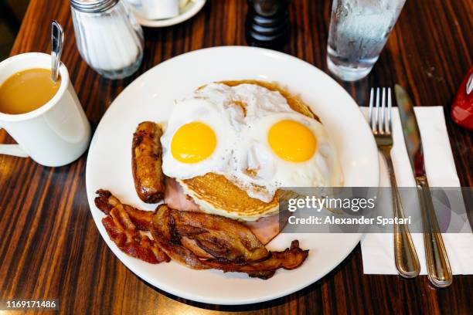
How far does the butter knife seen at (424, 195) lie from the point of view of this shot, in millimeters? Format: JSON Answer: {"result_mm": 519}
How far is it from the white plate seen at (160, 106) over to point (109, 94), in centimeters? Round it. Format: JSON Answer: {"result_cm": 8}
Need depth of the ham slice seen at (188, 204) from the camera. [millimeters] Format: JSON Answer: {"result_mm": 528}
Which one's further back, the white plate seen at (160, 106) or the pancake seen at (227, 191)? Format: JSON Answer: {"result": "white plate"}
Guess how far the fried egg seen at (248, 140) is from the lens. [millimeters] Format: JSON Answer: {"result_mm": 508}
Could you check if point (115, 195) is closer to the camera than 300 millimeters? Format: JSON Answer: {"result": false}
